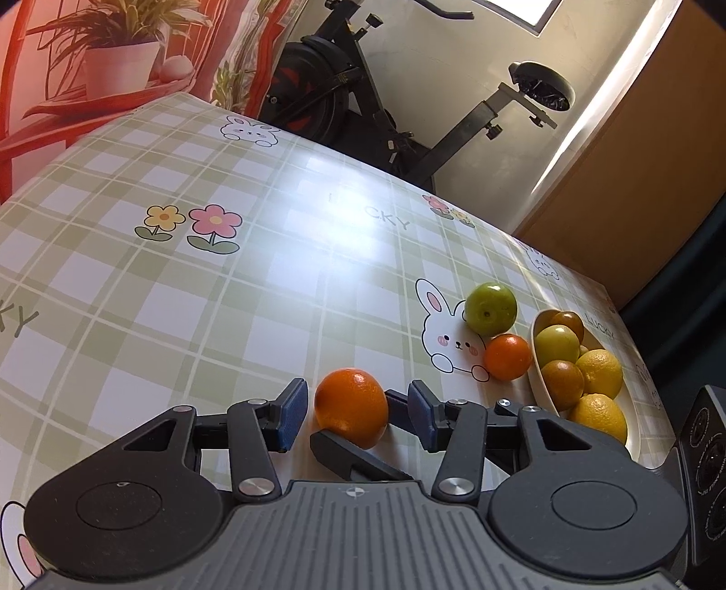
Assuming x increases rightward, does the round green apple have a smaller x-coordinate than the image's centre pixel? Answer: no
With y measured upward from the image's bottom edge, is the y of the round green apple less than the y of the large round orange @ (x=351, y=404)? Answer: no
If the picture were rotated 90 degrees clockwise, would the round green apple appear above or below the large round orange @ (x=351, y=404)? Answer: below
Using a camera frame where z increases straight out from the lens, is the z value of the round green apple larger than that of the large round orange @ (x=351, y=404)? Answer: yes
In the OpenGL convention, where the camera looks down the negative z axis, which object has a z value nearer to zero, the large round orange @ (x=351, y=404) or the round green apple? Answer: the large round orange
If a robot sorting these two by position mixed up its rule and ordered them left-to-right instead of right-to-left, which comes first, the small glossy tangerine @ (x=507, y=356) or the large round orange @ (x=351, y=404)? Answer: the large round orange
